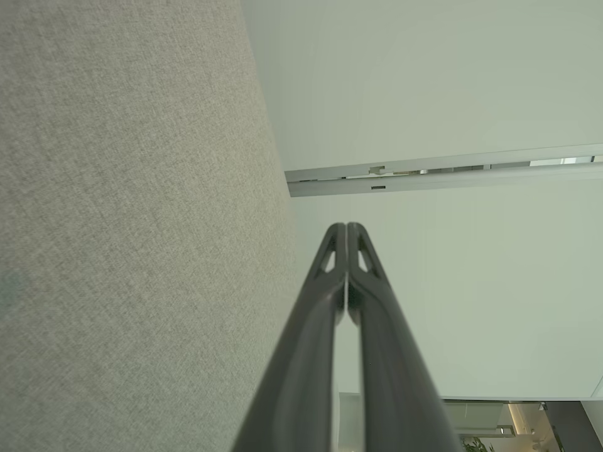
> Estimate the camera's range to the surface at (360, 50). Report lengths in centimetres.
Its depth is about 57.8 cm.
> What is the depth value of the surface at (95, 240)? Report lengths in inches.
Close to 6.6 in.
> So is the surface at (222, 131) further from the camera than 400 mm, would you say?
No.
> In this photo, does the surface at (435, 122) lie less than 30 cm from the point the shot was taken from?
No.
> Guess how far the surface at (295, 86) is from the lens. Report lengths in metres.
Its depth is about 0.638 m.
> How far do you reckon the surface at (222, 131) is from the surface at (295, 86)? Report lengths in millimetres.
Best guess: 417 mm.
